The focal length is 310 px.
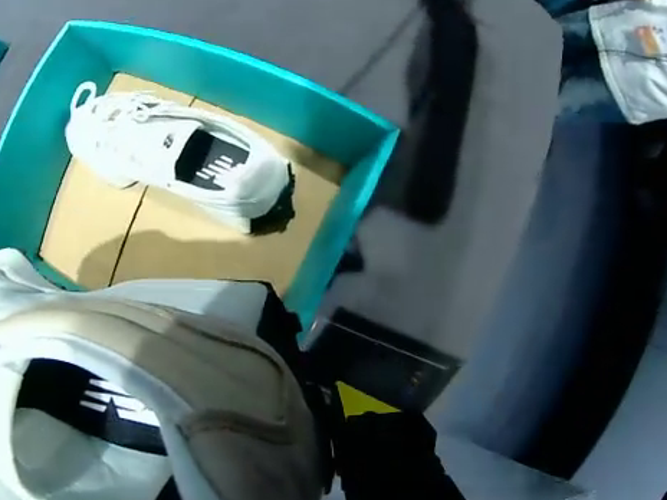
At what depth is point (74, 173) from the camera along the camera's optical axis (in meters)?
0.288

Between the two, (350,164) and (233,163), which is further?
(350,164)

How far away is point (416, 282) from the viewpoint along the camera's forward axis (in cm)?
37.8

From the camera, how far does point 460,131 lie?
0.376 meters

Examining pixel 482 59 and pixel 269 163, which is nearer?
pixel 269 163

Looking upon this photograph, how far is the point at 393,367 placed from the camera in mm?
380

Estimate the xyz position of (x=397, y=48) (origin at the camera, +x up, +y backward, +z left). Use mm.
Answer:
(285, -353, -91)

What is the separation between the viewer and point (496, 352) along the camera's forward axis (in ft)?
1.348

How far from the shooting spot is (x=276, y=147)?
33.4cm

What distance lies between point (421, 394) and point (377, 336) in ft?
0.401

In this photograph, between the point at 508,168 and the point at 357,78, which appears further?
the point at 508,168

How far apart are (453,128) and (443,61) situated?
0.369 feet

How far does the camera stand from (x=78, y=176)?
289 mm

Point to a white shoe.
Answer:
(183, 161)

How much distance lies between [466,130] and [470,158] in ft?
0.139

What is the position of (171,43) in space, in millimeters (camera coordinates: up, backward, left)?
(179, -187, 133)

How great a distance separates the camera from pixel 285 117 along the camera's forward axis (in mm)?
278

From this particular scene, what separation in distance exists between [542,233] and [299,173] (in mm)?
392
